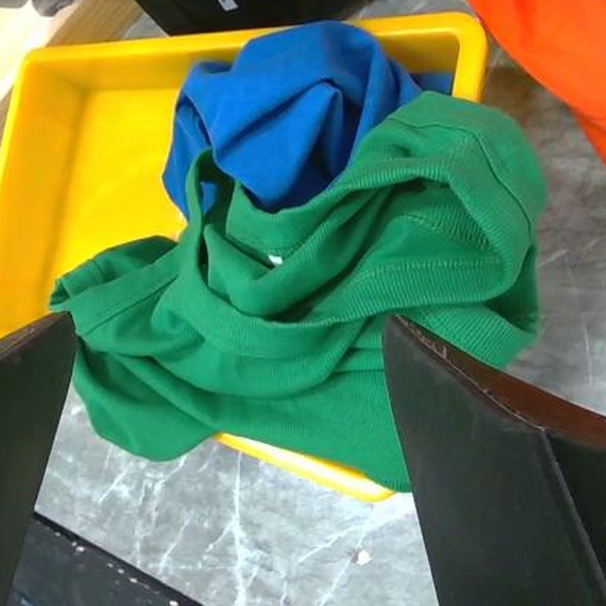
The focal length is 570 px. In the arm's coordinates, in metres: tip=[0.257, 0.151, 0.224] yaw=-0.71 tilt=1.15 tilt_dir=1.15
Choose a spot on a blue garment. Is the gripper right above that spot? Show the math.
Blue garment: pixel (284, 113)
Spot straight below the gripper: (444, 346)
Offset right in the picture ≈ -0.053 m
Offset up in the picture ≈ 0.121 m
Picture right, in the arm's axes = (cos(yaw), sin(yaw)) = (cos(-0.71), sin(-0.71)) = (0.758, -0.652)
Picture up, in the arm's axes = (-sin(yaw), cos(yaw)) = (0.652, 0.758)
Move = offset right · picture right + offset up · picture up = -0.053 · (0.758, -0.652) + 0.121 · (0.652, 0.758) = (0.039, 0.126) m
Target = tip + move = (0.257, 0.151) + (0.039, 0.126) = (0.296, 0.277) m
Distance to move = √(0.039² + 0.126²) = 0.132 m
Lined up (within 0.02 m)? 0.132 ≥ 0.02, so no
